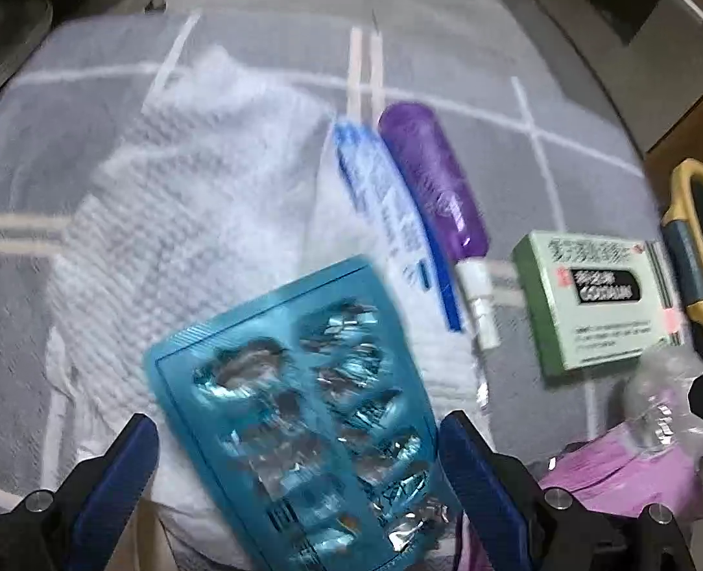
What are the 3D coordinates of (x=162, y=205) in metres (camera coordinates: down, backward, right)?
(-0.026, -0.112, -0.058)

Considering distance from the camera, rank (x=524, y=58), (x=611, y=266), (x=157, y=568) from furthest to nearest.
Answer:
(x=524, y=58), (x=611, y=266), (x=157, y=568)

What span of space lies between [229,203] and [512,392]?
5.66 inches

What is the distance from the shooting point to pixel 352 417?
10.0 centimetres

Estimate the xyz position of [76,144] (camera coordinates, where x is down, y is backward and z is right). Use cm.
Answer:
(-8.0, -16.6, -14.2)

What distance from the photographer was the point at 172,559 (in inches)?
4.26

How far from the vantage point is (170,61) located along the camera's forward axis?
20.3 centimetres

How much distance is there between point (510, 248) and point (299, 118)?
0.132 metres

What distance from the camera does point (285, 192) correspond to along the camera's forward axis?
13.1 cm

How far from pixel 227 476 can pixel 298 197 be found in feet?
0.296

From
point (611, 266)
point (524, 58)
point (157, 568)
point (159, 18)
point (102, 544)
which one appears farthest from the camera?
point (524, 58)

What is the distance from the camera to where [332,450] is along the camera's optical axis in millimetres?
96

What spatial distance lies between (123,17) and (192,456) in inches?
12.20

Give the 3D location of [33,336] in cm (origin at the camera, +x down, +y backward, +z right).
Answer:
(1.9, -12.5, -13.0)

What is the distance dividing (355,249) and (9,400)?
14.9 cm

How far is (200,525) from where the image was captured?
0.096 m

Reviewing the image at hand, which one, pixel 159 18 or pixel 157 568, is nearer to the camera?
pixel 157 568

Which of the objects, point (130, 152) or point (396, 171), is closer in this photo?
point (130, 152)

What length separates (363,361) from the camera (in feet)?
0.343

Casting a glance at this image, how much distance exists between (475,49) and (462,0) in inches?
11.64

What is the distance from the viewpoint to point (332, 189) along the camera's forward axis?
12.1 cm

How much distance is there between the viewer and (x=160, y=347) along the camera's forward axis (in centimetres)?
9.3

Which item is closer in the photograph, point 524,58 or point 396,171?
point 396,171
